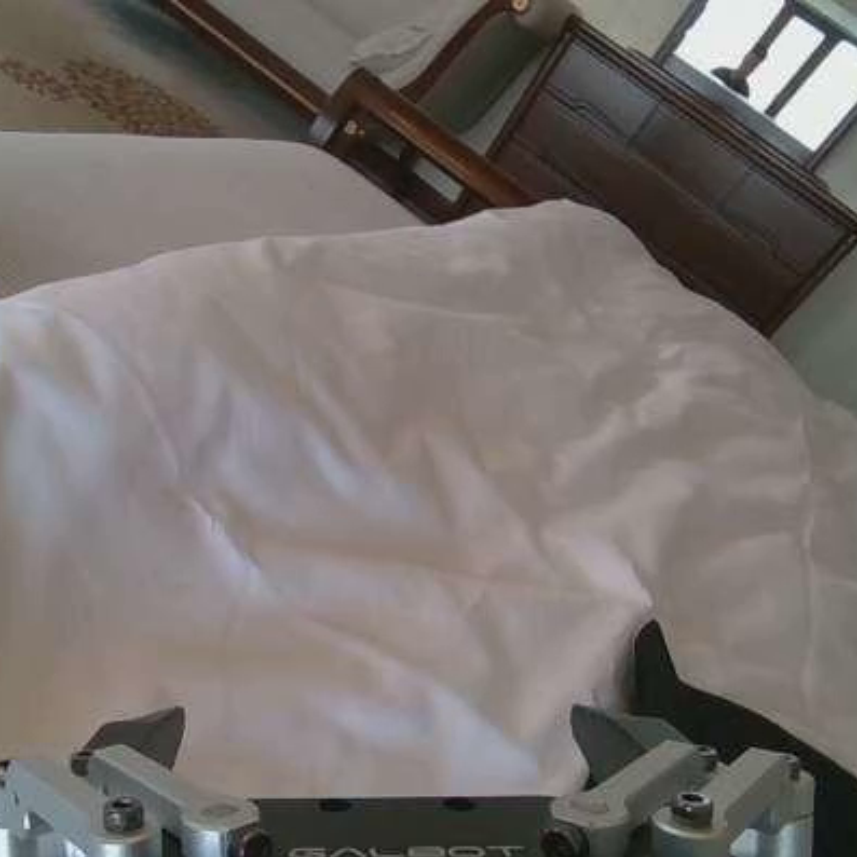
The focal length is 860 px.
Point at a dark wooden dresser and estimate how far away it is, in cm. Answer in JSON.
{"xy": [611, 134], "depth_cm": 267.8}
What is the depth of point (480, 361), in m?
0.636
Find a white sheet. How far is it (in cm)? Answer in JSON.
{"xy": [357, 497], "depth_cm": 42.6}
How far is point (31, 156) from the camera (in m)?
0.928
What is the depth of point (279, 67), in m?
2.750
